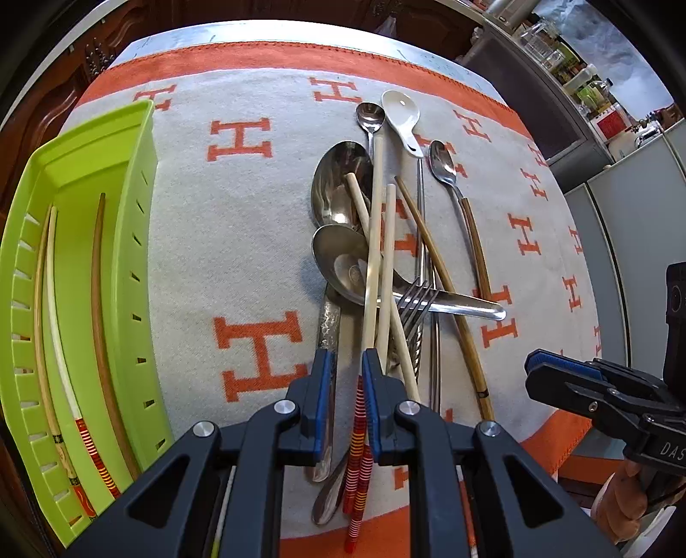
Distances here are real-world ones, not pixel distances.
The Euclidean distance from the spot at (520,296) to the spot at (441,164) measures 137 mm.
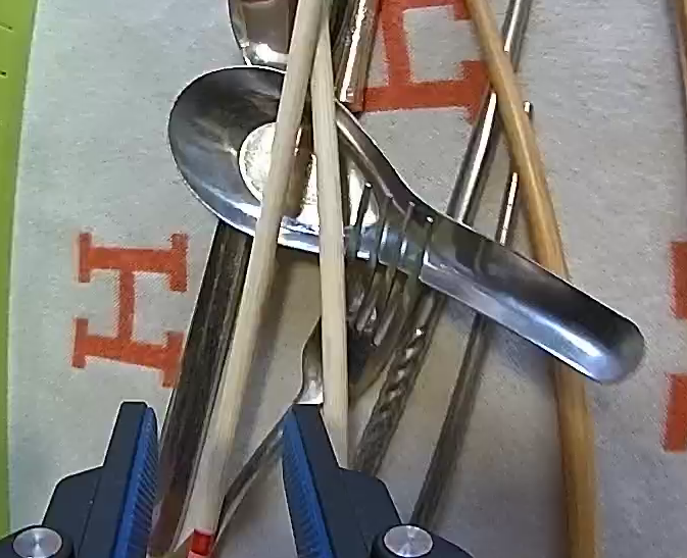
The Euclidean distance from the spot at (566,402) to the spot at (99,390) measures 139 mm.
